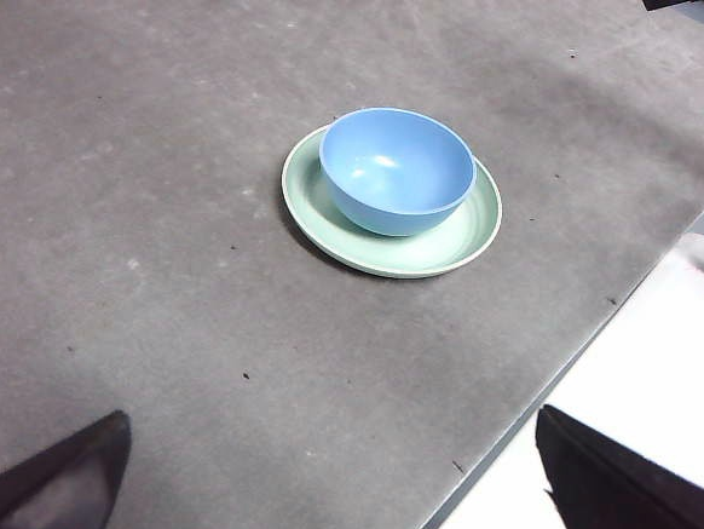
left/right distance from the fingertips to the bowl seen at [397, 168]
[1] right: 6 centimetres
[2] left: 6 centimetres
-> [1] right: 6 centimetres
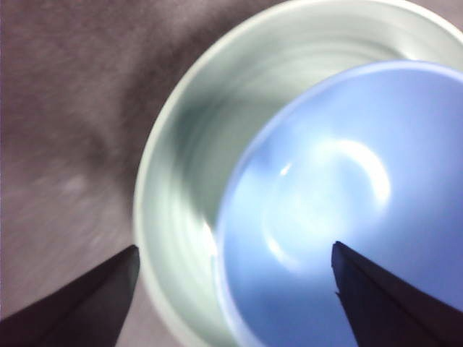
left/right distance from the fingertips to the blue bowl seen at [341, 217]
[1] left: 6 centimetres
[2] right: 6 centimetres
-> [2] right: 6 centimetres
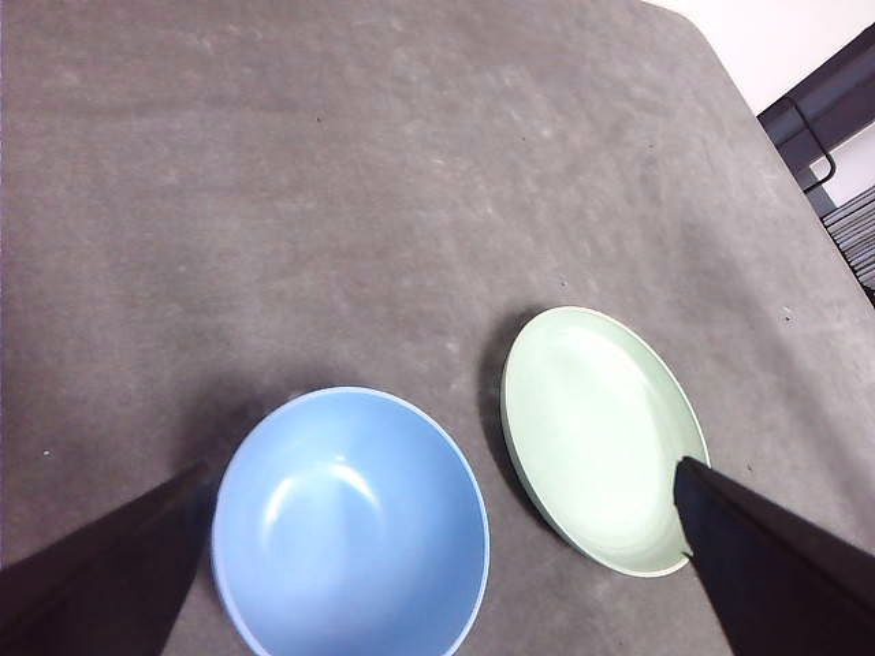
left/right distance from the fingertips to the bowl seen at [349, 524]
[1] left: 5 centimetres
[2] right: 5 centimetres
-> [1] left: 5 centimetres
